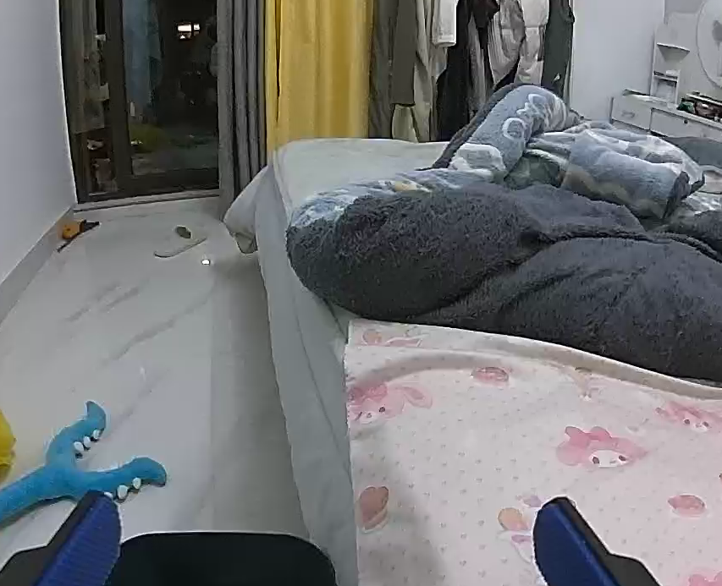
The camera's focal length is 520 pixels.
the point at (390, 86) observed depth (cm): 195
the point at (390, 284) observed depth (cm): 46
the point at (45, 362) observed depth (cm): 114
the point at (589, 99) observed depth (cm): 234
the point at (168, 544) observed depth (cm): 43
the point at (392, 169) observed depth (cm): 109
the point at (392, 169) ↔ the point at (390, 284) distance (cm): 68
